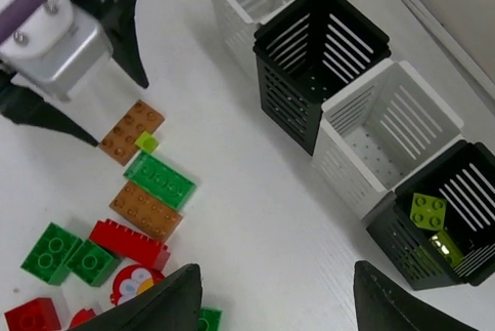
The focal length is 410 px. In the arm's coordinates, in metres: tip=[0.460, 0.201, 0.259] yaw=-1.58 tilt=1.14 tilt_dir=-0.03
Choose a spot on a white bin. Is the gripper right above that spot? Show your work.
White bin: at (387, 124)
Spot straight below the gripper: (276, 307)
Error right in the image ≈ 0.103 m
Error up in the image ≈ 0.165 m
Image right, in the arm's axes = (cos(yaw), sin(yaw)) = (cos(-1.58), sin(-1.58)) = (-0.009, -1.000)
Image up, in the arm's axes = (-sin(yaw), cos(yaw)) = (1.000, -0.009)
Move = error right × image right + error up × image up = 0.103 × (-0.009, -1.000) + 0.165 × (1.000, -0.009) = (0.164, -0.104) m
New position = tip + move = (0.460, 0.201) + (0.164, -0.104) = (0.624, 0.097) m
Length of the move = √(0.164² + (-0.104)²) = 0.194 m
Lined up (within 0.02 m)? 0.194 ≥ 0.02, so no
